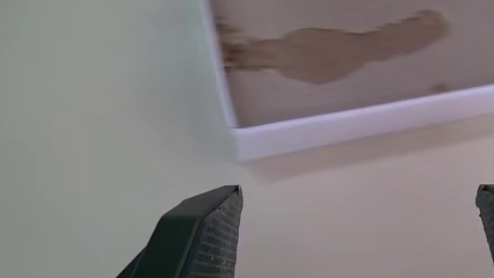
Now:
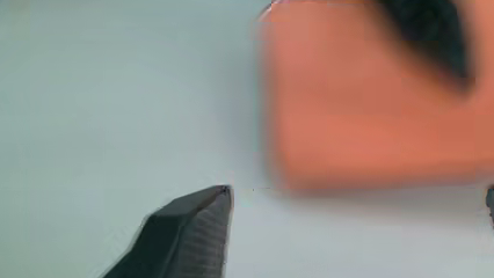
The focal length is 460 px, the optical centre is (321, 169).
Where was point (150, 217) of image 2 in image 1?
on the gripper
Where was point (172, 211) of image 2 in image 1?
on the gripper
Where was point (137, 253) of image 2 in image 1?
on the gripper
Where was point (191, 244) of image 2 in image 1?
on the gripper
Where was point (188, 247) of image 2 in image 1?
on the gripper
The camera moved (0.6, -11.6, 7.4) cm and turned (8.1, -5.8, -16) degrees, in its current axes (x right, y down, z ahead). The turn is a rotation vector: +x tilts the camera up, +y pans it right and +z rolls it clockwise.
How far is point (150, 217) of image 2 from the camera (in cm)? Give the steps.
Match in image 1: it moves with the camera, so can't triangulate
Depth by eye ≈ 7.8 cm
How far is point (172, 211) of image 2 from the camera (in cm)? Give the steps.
Match in image 1: it moves with the camera, so can't triangulate
Depth by eye ≈ 8.0 cm
